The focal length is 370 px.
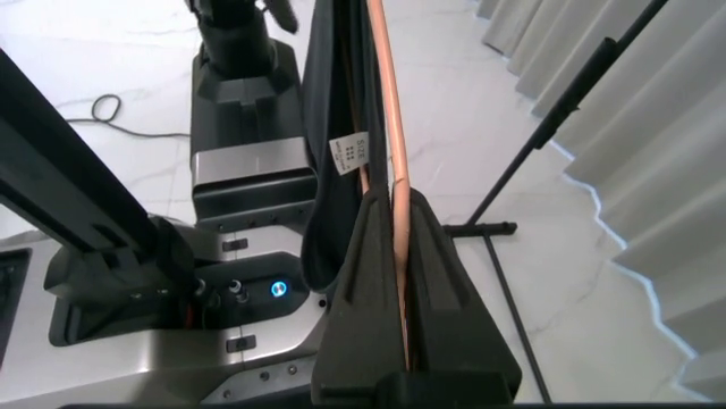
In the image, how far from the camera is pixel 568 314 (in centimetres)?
119.9

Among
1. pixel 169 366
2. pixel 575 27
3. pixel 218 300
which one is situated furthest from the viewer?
pixel 575 27

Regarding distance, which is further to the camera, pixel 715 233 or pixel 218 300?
pixel 715 233

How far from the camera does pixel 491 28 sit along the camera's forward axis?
6.413 ft

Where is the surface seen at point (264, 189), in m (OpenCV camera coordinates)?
(-0.113, -0.018, 0.440)

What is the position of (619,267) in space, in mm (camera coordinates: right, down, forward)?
(952, 230, 1324)

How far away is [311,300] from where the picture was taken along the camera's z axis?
14.70 inches

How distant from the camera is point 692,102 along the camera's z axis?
112.8cm

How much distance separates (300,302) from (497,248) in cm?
107.4

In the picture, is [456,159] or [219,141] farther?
[456,159]

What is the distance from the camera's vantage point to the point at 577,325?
1180 millimetres

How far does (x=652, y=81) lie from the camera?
1.208m

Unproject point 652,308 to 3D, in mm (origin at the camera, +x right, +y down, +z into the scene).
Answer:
(1015, 359, 1249)

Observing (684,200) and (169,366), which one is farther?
(684,200)

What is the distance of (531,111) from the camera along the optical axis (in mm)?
1740

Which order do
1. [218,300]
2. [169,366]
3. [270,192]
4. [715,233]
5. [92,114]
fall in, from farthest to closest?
[92,114], [715,233], [270,192], [218,300], [169,366]

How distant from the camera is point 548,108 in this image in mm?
1663

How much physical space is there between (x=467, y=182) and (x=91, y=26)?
170.8 cm

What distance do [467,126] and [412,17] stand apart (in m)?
0.852

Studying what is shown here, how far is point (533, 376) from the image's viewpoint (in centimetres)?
106.0

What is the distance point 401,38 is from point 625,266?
1469mm

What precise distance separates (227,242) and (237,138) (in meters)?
0.142

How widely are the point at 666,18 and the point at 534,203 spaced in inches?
28.41
